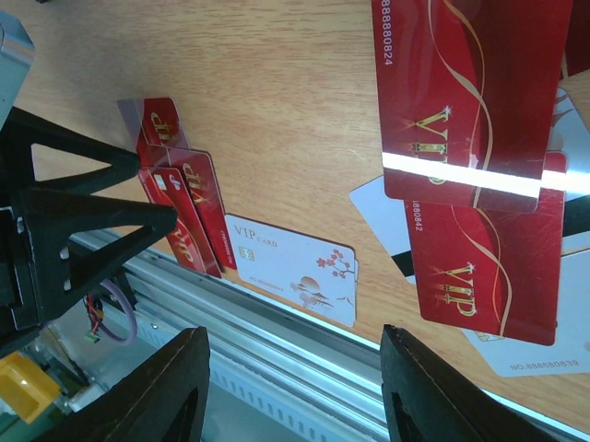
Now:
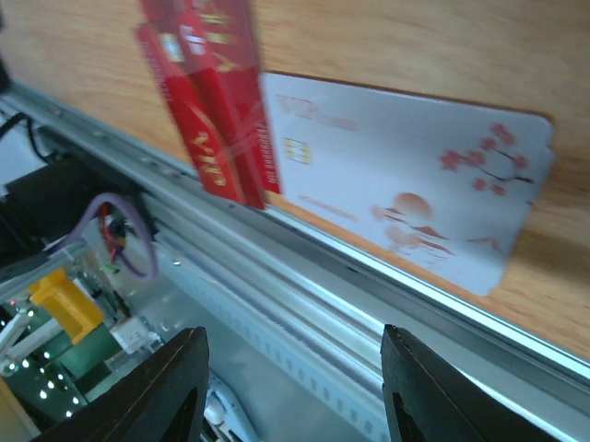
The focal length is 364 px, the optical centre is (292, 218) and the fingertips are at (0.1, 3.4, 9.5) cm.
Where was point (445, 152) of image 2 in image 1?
[318, 259]
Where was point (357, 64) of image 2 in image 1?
[275, 218]
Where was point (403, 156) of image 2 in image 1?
[301, 259]
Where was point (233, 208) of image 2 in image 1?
[202, 281]
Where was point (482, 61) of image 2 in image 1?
[324, 224]
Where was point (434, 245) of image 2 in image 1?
[323, 302]
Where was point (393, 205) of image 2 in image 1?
[301, 282]
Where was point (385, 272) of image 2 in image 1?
[306, 318]
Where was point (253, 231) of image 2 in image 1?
[219, 298]
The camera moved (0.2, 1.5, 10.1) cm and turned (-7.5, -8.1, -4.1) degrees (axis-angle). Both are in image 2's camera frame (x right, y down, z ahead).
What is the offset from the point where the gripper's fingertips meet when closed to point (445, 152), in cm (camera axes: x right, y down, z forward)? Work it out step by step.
Match in image 1: (318, 259)
Lens distortion: small
Without the rotation = (318, 259) rotated by (7.5, 8.1, 4.1) degrees = (369, 215)
Parallax in x = 369 - 445 = -76 px
Pixels from centre = 369 - 292 = 77 px
Depth = (focal length · move right - pixels from centre · move ahead) / parallax = (364 · 0.2 - 77 · 10.1) / (-76) = (72.8 - 777.7) / (-76) = -704.9 / (-76) = 9.3 cm
Right of the camera = (x - centre x) · depth / focal length = (445 - 292) · 9.3 / 364 = 3.9 cm
Down from the camera = (y - centre y) · depth / focal length = (152 - 218) · 9.3 / 364 = -1.7 cm
Offset = (right, down, depth) - fingertips = (3.9, -1.7, 9.3) - (0.1, 3.4, 9.5) = (3.8, -5.1, -0.2) cm
Would closing now pinch that exact spot? no
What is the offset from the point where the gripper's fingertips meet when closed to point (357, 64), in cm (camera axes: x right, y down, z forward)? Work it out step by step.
Match in image 1: (275, 218)
Lens distortion: small
Without the rotation = (275, 218) rotated by (7.5, 8.1, 4.1) degrees = (328, 171)
Parallax in y = 171 - 64 = 107 px
Pixels from centre = 171 - 218 = -47 px
Depth = (focal length · move down - pixels from centre · move ahead) / parallax = (364 · 1.5 - (-47) · 10.1) / 107 = (546 - (-474.7)) / 107 = 1020.7 / 107 = 9.5 cm
Right of the camera = (x - centre x) · depth / focal length = (357 - 292) · 9.5 / 364 = 1.7 cm
Down from the camera = (y - centre y) · depth / focal length = (64 - 218) · 9.5 / 364 = -4.0 cm
Offset = (right, down, depth) - fingertips = (1.7, -4.0, 9.5) - (0.1, 3.4, 9.5) = (1.6, -7.4, 0.0) cm
Would closing now pinch that exact spot? no
